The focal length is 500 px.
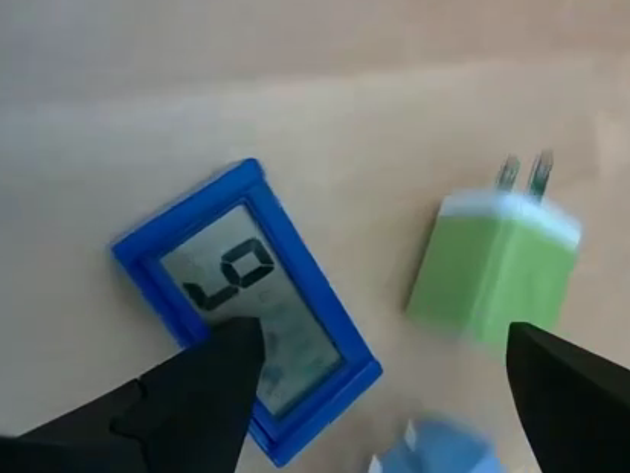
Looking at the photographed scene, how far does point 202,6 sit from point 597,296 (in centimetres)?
14.8

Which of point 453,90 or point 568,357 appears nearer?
point 568,357

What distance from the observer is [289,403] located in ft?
0.369

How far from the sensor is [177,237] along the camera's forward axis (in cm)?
9.9

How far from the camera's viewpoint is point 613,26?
0.155 meters

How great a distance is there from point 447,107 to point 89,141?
0.284ft

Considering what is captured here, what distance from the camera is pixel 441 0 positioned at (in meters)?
0.127

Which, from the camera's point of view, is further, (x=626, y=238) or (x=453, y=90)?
(x=626, y=238)

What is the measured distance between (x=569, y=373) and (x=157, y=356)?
0.078 meters

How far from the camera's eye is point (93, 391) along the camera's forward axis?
0.098 m

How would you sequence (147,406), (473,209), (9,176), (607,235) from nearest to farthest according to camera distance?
(147,406) → (9,176) → (473,209) → (607,235)

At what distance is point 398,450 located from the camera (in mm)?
130

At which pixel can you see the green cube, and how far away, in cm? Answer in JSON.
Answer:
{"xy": [498, 273], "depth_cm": 12.0}

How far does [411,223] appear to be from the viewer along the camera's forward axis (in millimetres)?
127

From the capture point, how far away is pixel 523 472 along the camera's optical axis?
15.2 cm

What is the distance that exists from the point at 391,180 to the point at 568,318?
0.266 ft

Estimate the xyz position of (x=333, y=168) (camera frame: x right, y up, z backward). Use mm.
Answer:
(4, 16, -117)

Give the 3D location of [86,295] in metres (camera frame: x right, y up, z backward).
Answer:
(-0.044, -0.011, -0.096)

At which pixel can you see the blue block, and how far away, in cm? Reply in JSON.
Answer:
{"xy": [246, 302], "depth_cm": 10.6}
